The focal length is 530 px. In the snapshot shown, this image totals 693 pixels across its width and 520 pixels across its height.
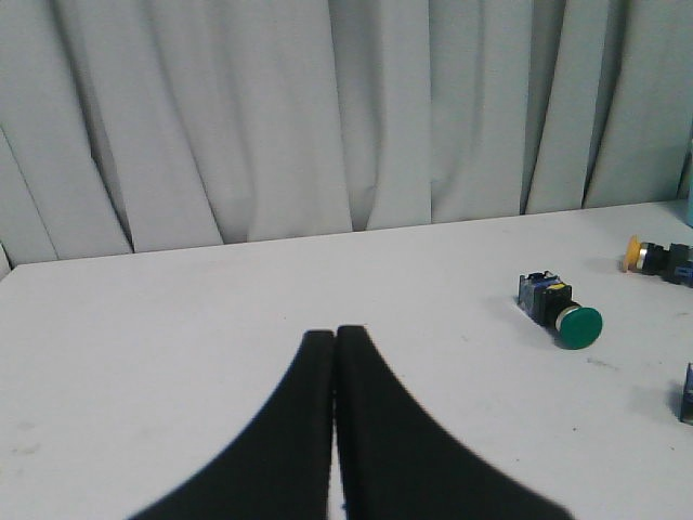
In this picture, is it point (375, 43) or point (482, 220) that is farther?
point (482, 220)

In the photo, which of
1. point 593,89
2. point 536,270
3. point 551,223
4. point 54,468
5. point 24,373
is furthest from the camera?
point 551,223

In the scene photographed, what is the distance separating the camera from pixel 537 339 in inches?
18.12

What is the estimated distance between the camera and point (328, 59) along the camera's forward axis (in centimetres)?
57.5

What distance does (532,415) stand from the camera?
1.249 ft

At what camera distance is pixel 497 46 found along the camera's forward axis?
58.8 cm

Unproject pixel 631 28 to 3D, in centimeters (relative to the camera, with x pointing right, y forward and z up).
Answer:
(31.4, 59.0, 22.9)

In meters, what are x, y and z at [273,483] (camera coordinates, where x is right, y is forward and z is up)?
(-0.009, 0.065, -0.030)

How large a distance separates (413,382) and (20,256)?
1.731 ft

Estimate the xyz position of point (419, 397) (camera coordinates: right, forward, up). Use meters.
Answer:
(0.055, 0.407, -0.123)

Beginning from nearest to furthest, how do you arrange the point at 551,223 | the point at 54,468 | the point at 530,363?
the point at 54,468
the point at 530,363
the point at 551,223

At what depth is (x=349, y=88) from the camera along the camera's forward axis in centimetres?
60.6

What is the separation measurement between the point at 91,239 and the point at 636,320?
0.603 m

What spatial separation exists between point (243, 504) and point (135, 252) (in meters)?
0.674

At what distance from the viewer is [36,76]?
1.831 ft

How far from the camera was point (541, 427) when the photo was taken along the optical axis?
369 millimetres

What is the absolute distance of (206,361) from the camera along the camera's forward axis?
470mm

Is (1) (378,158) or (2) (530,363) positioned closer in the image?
(2) (530,363)

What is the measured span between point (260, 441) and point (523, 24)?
60.3 cm

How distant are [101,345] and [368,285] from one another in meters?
0.268

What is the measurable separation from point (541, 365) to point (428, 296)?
0.463 feet

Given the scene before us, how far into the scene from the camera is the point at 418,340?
47.4cm

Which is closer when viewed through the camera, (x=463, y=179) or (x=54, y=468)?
(x=54, y=468)
